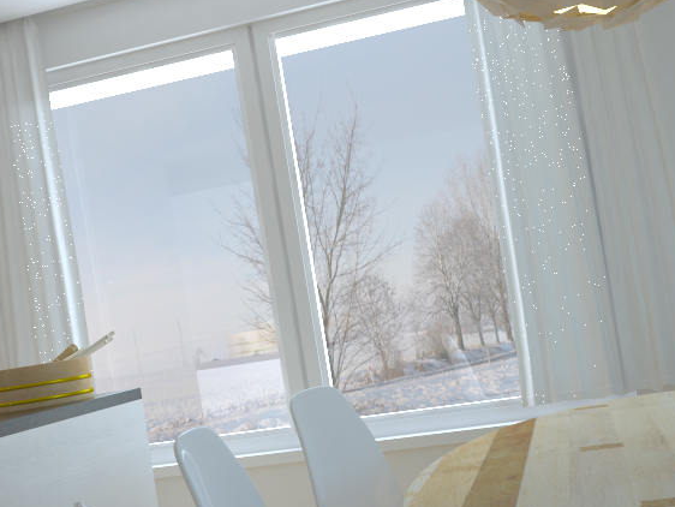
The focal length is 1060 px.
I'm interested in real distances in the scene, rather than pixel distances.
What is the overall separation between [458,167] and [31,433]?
7.76 feet

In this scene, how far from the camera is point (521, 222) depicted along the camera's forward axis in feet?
14.6

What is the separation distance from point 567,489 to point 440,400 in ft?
8.97

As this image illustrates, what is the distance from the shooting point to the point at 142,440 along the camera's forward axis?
367 cm

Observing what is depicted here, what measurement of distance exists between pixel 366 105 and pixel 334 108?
0.48ft

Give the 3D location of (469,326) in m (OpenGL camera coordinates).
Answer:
(0.56, -0.31, -4.62)

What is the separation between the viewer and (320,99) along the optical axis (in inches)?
188

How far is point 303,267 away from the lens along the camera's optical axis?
474 cm

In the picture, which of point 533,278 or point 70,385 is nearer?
point 70,385

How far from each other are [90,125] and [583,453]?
337cm

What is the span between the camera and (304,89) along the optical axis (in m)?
4.79

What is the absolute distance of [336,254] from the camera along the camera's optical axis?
475 centimetres

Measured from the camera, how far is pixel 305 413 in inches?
117

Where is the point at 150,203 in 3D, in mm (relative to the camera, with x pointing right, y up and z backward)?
(-876, 234, -4937)

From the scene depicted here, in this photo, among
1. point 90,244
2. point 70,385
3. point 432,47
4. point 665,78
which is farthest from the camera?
point 90,244

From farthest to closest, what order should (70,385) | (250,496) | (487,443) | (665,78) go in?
(665,78), (70,385), (487,443), (250,496)

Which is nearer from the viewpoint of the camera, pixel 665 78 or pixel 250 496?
pixel 250 496

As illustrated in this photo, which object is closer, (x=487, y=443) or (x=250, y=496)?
(x=250, y=496)

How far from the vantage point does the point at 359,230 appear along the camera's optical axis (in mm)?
4725

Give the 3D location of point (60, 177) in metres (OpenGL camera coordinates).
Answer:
(-1.30, 0.36, -4.92)

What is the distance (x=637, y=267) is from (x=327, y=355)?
4.46ft

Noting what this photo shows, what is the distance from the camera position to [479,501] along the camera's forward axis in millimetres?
1913

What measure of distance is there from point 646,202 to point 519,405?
0.98 m
